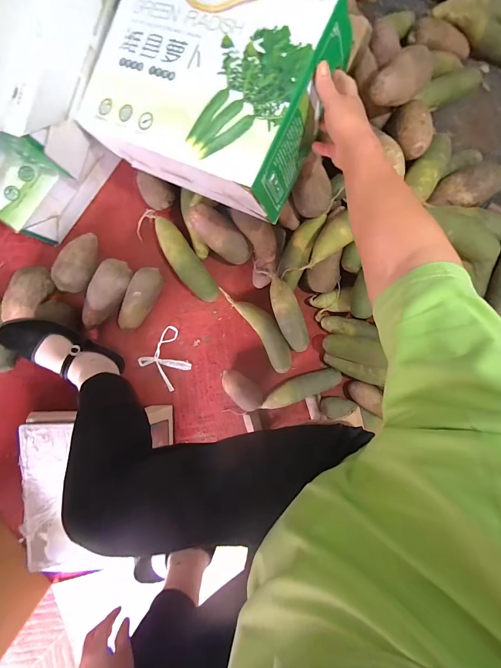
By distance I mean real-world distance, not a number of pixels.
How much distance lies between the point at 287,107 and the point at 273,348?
46.3 centimetres

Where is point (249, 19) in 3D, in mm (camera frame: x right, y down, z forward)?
(-2, -433, 409)

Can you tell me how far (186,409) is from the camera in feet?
2.442

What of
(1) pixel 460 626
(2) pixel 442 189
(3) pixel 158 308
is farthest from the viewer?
(3) pixel 158 308

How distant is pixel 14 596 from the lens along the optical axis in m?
0.672

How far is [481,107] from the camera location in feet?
2.312

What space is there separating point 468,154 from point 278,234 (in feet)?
1.336

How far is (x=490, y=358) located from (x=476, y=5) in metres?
0.890

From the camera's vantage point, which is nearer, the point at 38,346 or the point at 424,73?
the point at 424,73

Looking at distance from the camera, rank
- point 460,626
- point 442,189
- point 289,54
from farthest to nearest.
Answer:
point 442,189, point 289,54, point 460,626

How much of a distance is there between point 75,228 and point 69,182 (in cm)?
14.6

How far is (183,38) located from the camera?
440 millimetres

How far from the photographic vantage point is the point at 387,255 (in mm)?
294

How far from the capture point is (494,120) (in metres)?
0.716

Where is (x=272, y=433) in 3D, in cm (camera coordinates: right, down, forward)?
(4.4, 19.4, 58.2)

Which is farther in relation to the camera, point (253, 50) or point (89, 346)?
point (89, 346)

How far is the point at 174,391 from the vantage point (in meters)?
0.736

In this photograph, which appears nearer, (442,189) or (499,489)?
(499,489)

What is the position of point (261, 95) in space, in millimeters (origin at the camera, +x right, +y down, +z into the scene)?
(15, -320, 398)

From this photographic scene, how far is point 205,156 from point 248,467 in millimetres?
522

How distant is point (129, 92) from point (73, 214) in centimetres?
29.9

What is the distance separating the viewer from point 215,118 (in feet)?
1.358

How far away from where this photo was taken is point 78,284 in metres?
0.650
